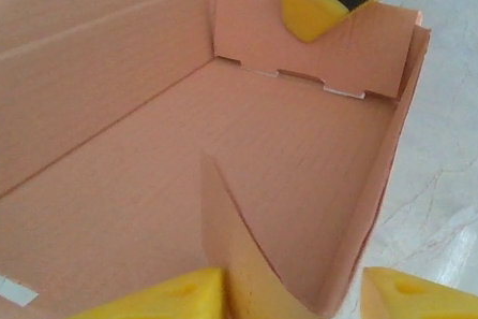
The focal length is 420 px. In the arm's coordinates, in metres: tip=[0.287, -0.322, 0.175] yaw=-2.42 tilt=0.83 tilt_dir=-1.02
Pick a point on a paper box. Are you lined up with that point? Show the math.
Paper box: pixel (150, 134)
Where the gripper would land if lowered straight down: (244, 290)
Offset right in the picture: about -0.045 m
Offset up in the picture: about 0.057 m
Picture right, in the arm's axes = (cos(yaw), sin(yaw)) = (cos(-2.42), sin(-2.42)) = (-0.751, -0.661)
Picture up, in the arm's axes = (-sin(yaw), cos(yaw)) = (0.661, -0.751)
Move = offset right * picture right + offset up * picture up = -0.045 * (-0.751, -0.661) + 0.057 * (0.661, -0.751) = (0.071, -0.013) m
Target = tip + move = (0.287, -0.322) + (0.071, -0.013) = (0.358, -0.335) m
Length of the move = sqrt(0.071^2 + (-0.013)^2) = 0.072 m
Lined up (within 0.02 m)? 0.072 >= 0.02, so no
